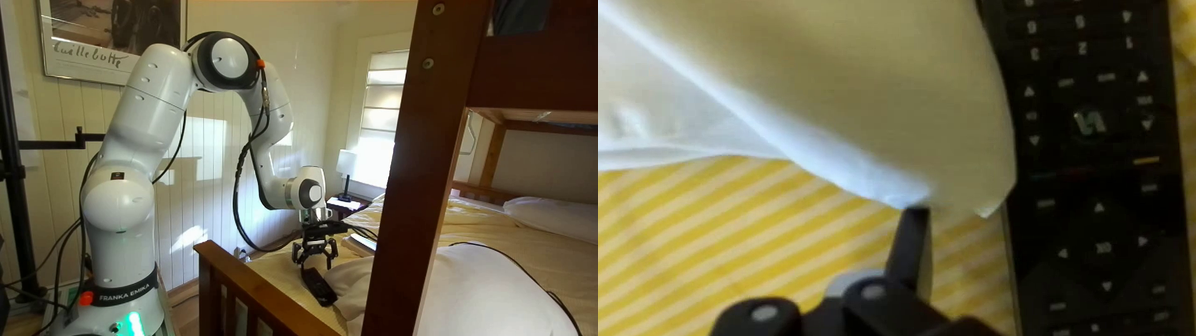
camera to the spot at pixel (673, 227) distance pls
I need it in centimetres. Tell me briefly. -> 22.2 cm.
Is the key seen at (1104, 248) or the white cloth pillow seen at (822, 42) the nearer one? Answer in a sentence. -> It looks like the white cloth pillow is nearer.
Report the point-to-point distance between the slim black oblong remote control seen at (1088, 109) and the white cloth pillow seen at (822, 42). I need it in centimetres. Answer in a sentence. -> It comes to 7.9 cm.
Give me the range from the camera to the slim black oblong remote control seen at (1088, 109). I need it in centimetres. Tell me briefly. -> 16.9 cm from the camera.
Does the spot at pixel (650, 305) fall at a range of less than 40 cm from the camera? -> Yes.
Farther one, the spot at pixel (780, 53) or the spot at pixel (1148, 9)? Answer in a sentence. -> It's the spot at pixel (1148, 9).
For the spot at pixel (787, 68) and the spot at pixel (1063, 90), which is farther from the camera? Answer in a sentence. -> The spot at pixel (1063, 90) is deeper.
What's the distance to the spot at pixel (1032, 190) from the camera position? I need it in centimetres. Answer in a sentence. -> I'd say 17.3 cm.
